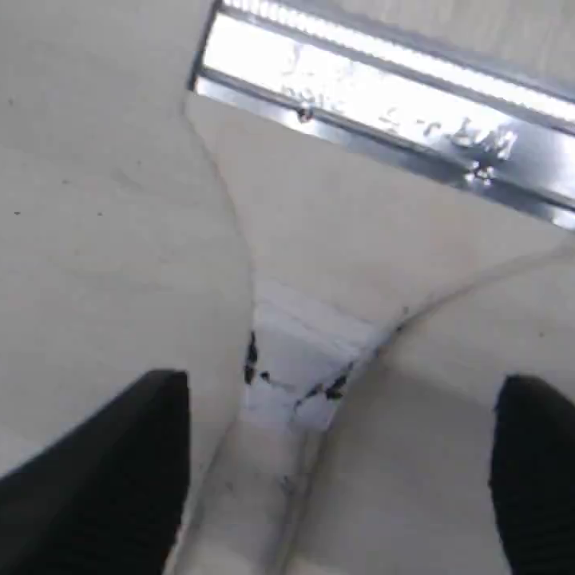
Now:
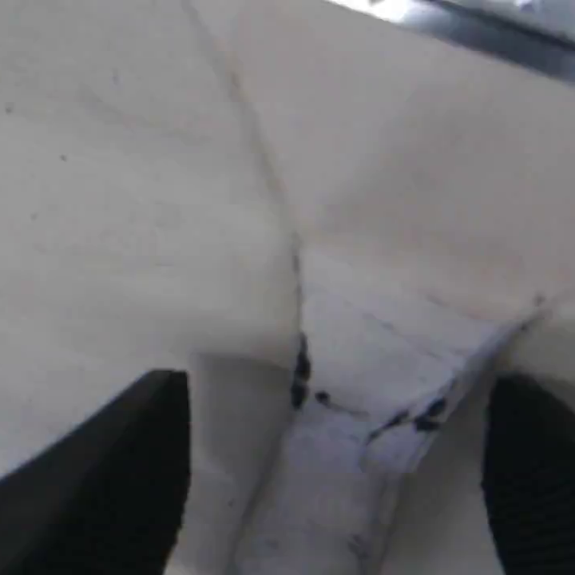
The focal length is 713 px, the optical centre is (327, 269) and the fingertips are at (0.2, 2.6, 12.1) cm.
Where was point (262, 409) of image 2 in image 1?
[224, 385]
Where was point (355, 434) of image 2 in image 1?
[287, 402]
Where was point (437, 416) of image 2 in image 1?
[340, 389]
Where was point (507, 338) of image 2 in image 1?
[388, 335]
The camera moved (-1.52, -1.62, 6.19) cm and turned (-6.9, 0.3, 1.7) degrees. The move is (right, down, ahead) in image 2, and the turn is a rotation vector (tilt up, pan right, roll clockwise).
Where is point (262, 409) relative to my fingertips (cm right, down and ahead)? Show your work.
Same point in image 1: (224, 385)
Lens distortion: small
With the camera's turn undone = (224, 385) rotated by (6.9, -0.3, -1.7) degrees = (224, 301)
Parallax in y = 301 - 409 = -108 px
Pixels from centre = 301 - 269 = 32 px
Depth = (focal length × move down - pixels from centre × move ahead) / parallax = (713 × (-1.62) - 32 × 6.19) / (-108) = (-1155.06 - 198.08) / (-108) = -1353.14 / (-108) = 12.5 cm
Right of the camera = (x - centre x) × depth / focal length = (262 - 327) × 12.5 / 713 = -1.1 cm
Down from the camera = (y - centre y) × depth / focal length = (409 - 269) × 12.5 / 713 = 2.5 cm
From the fingertips = (right, down, depth) - fingertips = (-1.1, 2.5, 12.5) - (0.2, 2.6, 12.1) = (-1.3, -0.1, 0.4) cm
Is that point where the fingertips would close? maybe
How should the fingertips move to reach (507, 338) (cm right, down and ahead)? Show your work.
Same point in image 1: (388, 335)
Lens distortion: small
With the camera's turn undone = (388, 335) rotated by (6.9, -0.3, -1.7) degrees = (385, 247)
Parallax in x = 385 - 507 = -122 px
Pixels from centre = 385 - 327 = 58 px
Depth = (focal length × move right - pixels from centre × move ahead) / parallax = (713 × (-1.52) - 58 × 6.19) / (-122) = (-1083.76 - 359.02) / (-122) = -1442.78 / (-122) = 11.8 cm
Right of the camera = (x - centre x) × depth / focal length = (507 - 327) × 11.8 / 713 = 3.0 cm
Down from the camera = (y - centre y) × depth / focal length = (338 - 269) × 11.8 / 713 = 1.1 cm
From the fingertips = (right, down, depth) - fingertips = (3.0, 1.1, 11.8) - (0.2, 2.6, 12.1) = (2.8, -1.5, -0.3) cm
Is that point where the fingertips would close? maybe
